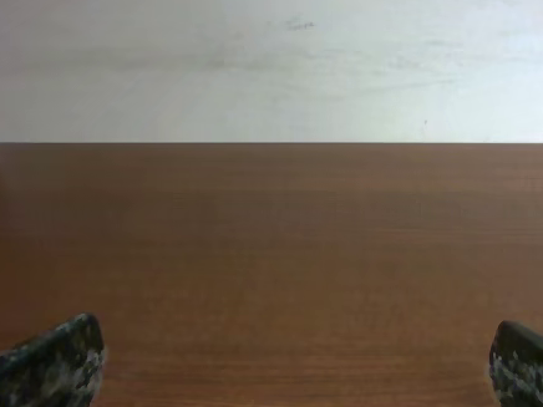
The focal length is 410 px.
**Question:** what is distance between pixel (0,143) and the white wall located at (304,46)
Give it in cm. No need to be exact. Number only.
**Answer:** 52

